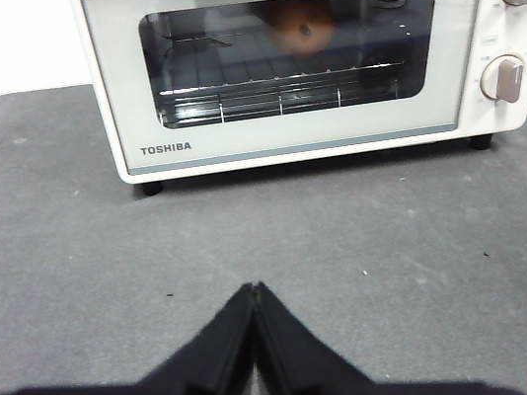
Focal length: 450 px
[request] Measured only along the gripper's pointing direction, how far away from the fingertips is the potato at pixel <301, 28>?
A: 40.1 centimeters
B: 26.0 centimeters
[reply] B: 26.0 centimeters
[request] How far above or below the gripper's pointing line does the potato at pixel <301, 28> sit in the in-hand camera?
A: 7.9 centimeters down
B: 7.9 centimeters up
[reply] B: 7.9 centimeters up
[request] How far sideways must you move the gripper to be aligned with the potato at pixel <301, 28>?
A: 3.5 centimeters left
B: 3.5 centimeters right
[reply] B: 3.5 centimeters right
